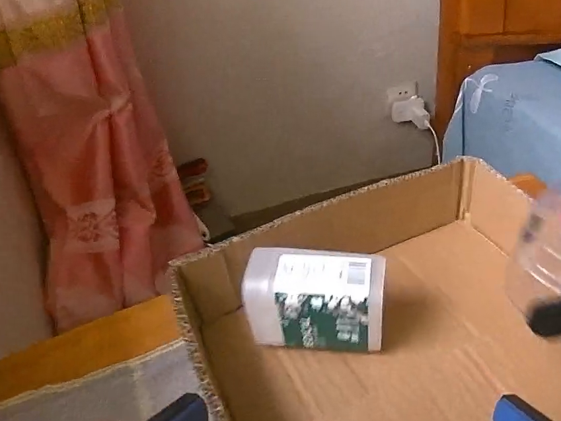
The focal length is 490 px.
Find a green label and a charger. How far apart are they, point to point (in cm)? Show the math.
Green label: at (314, 299), depth ≈ 28.7 cm
Charger: at (410, 107), depth ≈ 121.2 cm
Gap across the image ≈ 49.9 cm
Depth gap = 121.2 - 28.7 = 92.5 cm
Total distance = sqrt(gap across the image^2 + depth gap^2) = sqrt(49.9^2 + 92.5^2) = 105.1 cm
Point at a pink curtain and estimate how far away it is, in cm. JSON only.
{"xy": [79, 104], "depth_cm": 61.5}
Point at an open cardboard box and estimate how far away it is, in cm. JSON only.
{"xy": [317, 209], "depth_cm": 34.3}
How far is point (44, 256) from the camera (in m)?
0.723
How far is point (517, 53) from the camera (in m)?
1.024
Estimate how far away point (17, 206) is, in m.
0.638
